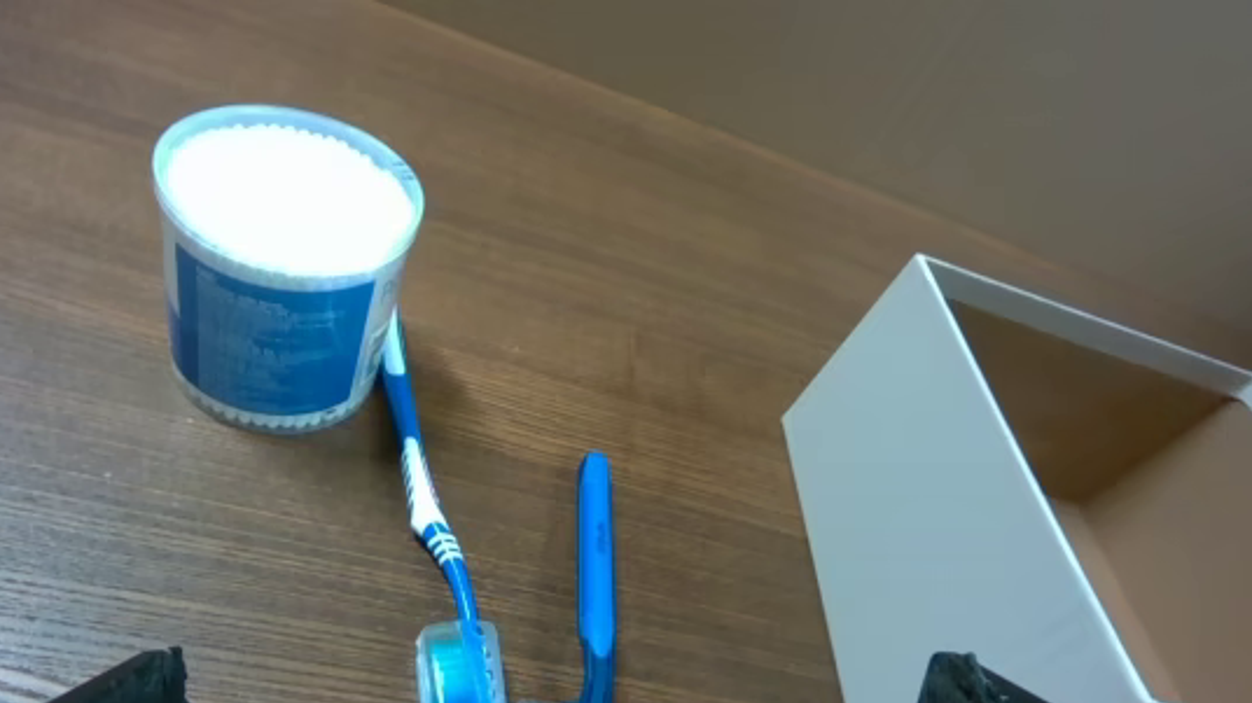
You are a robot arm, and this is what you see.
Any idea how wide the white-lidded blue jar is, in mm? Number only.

69

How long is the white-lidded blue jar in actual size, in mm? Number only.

108

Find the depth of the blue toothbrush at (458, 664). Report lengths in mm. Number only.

227

